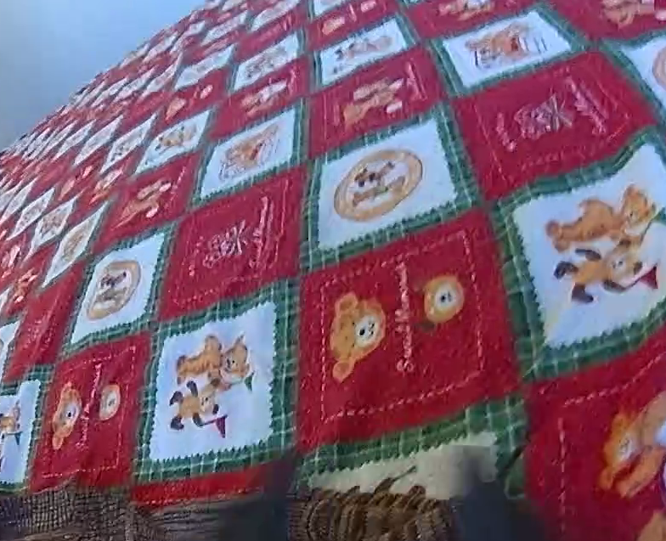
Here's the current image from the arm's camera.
Need the closer of the spot at column 413, row 323 and the spot at column 471, row 184 to the camera.
The spot at column 413, row 323.
From this vantage point, how far off is the spot at column 557, row 13?
309 millimeters.
Which is nearer to the camera, would you say: the spot at column 197, row 226 or the spot at column 85, row 64?
The spot at column 197, row 226.
Using depth, how far is the spot at column 557, row 13 from the spot at column 471, row 184?
179 millimeters.
Guess how far the spot at column 244, row 42 is from the lens.
606 millimeters.
Find the distance between the spot at column 177, row 417 and the camera.
239 millimeters.
Please compute the straight-line distance between the spot at column 85, row 64 and the spot at column 177, row 417.
2100 millimeters.
The spot at column 413, row 323 to the spot at column 197, row 226, how far?
188 millimeters.
